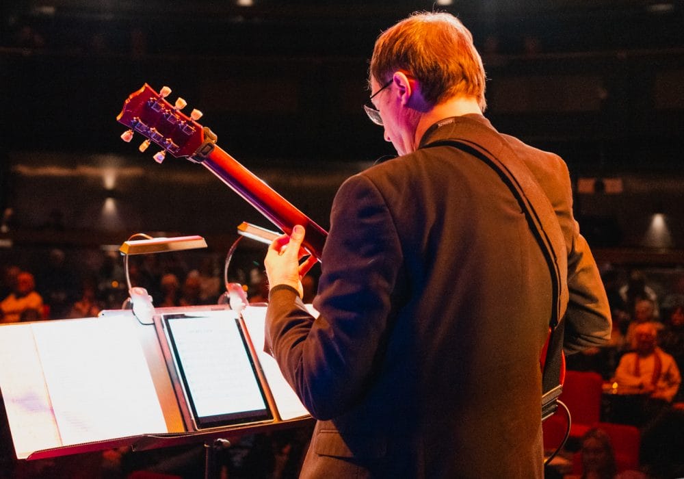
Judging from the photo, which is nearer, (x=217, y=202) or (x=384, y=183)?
(x=384, y=183)

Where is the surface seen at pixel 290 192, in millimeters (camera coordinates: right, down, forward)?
(-677, -614, 9680)

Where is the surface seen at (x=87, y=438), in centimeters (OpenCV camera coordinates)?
(-57, 44, 165)

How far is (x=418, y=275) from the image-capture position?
1168 millimetres

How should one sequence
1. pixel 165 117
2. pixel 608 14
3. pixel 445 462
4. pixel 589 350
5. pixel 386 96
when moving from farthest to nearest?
pixel 608 14 → pixel 589 350 → pixel 165 117 → pixel 386 96 → pixel 445 462

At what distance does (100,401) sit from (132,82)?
777cm

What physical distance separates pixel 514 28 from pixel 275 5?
3.03 m

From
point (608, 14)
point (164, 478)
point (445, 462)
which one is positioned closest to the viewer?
point (445, 462)

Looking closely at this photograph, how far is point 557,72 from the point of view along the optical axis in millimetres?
8797

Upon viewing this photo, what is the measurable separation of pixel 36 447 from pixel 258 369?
60 centimetres

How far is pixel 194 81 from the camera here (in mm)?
9031

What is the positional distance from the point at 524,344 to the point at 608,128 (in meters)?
8.19

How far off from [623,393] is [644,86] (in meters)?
4.48

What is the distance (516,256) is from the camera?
1210 mm

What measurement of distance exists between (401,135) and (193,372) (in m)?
0.87

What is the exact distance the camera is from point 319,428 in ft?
4.17

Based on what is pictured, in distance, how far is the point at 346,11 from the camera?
31.0ft

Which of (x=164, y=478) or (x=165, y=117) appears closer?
(x=165, y=117)

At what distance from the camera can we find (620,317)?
688 centimetres

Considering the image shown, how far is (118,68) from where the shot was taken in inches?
348

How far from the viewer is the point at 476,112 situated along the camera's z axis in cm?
136

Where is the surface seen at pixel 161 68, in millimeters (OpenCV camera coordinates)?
(-2178, -2070, 8922)

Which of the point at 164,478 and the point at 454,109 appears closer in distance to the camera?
the point at 454,109
